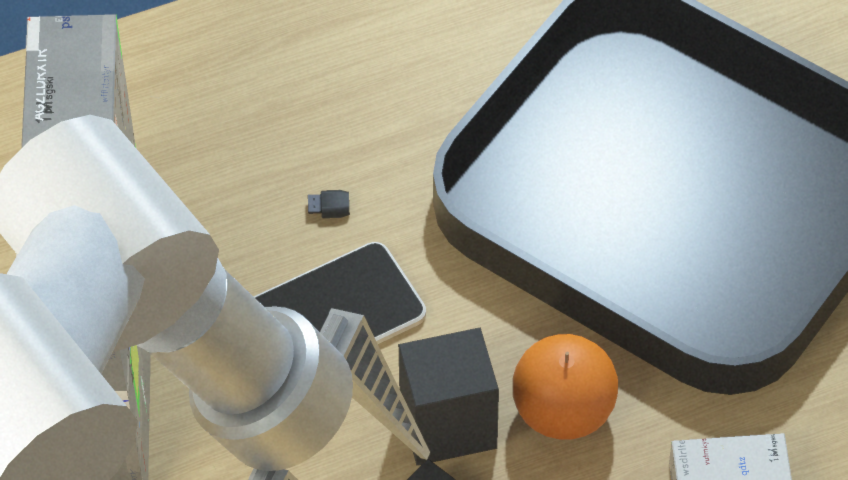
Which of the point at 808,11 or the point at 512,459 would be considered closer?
the point at 512,459

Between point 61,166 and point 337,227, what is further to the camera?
point 337,227

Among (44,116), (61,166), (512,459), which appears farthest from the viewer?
(512,459)

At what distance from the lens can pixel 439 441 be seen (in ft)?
6.401

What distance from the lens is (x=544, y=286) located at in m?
2.024

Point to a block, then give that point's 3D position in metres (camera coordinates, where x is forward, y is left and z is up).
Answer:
(451, 393), at (1.912, -0.017, -0.096)

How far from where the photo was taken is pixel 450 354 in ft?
6.326

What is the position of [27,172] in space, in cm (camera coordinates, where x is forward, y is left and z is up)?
(151.0, 19.7, 3.4)

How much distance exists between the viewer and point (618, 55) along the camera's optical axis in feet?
7.053

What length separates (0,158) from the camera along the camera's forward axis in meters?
2.108

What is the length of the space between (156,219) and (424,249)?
0.588 metres

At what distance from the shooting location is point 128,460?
74.64 inches

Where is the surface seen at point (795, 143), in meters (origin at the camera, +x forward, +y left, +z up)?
(2.107, -0.257, 0.067)

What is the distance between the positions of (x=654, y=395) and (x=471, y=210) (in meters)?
0.188

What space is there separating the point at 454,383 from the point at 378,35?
0.346 meters

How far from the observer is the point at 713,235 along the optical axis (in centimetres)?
206.5

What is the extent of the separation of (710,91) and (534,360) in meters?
0.290

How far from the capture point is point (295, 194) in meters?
2.089
